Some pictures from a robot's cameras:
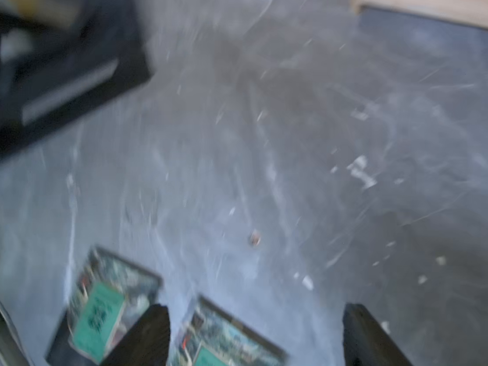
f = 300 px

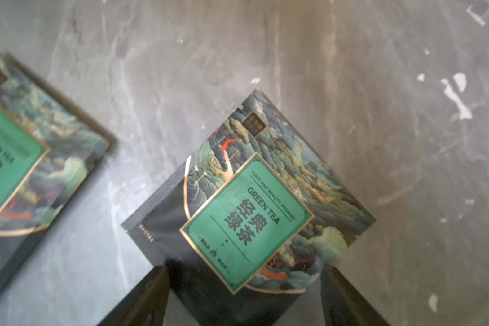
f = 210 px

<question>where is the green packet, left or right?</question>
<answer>left</answer>
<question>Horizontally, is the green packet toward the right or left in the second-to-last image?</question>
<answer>left</answer>
